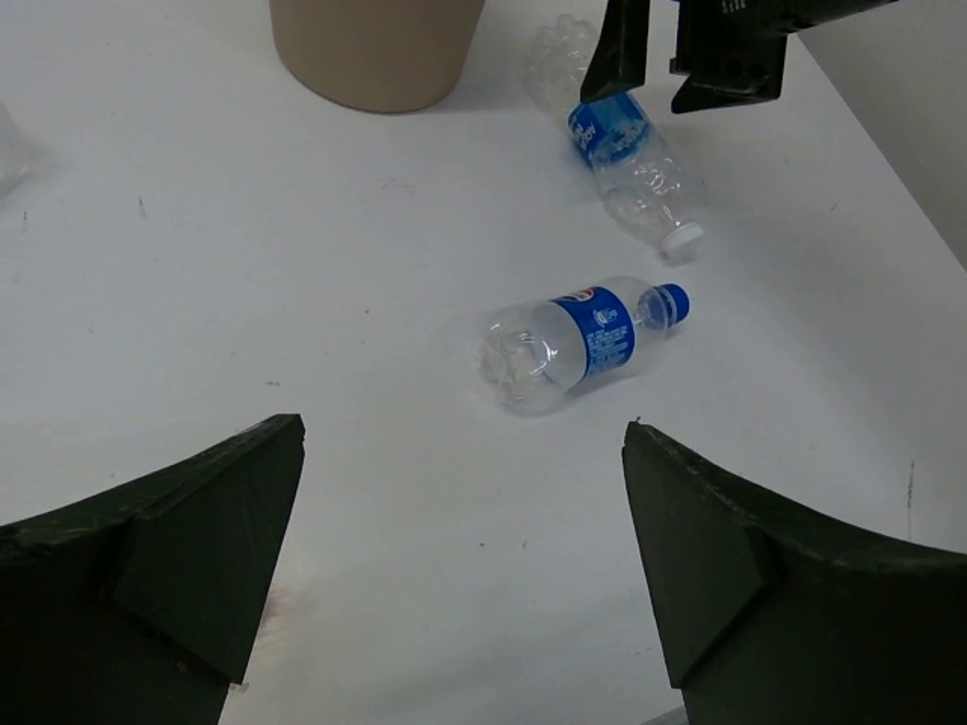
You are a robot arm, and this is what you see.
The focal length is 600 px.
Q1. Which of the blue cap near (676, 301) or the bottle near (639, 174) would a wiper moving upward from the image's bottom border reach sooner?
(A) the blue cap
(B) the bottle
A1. (A) the blue cap

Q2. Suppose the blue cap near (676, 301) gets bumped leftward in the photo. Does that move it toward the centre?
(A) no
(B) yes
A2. (B) yes

